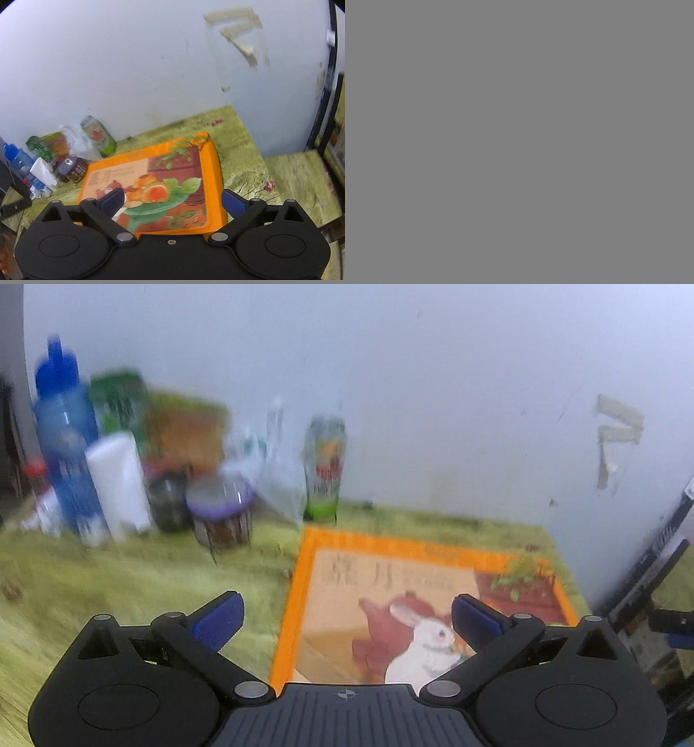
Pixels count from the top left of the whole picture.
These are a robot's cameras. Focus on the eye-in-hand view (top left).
Please verify whether the lens is less than 20 cm from the purple-lidded can near (73, 168).
No.
What distance is pixel (213, 225) from the camera at, in cm? Answer in a sentence.
It's roughly 23.4 cm from the lens.
Which sits in front relative to the camera, the white tissue pack near (44, 172) or the flat orange gift box near (172, 168)? Tell me briefly.
the flat orange gift box
the green beer can near (98, 135) vs the green wood-grain table near (248, 155), which is further away
Tell me briefly.
The green beer can, by depth.
Please report the distance between the lens and pixel (105, 155). Measure in cm. Tell me briefly.
About 59.5 cm from the camera.
Work out which of pixel (138, 195) and pixel (214, 78) is closer to the camera. Answer in a sentence.
It's pixel (138, 195).
Which sits closer to the camera, pixel (150, 199) or pixel (203, 77), in this frame? Answer in a sentence.
Pixel (150, 199) is nearer the lens.
Camera distance of pixel (210, 174), in cm? Tell me briefly.
Looks like 30.5 cm.
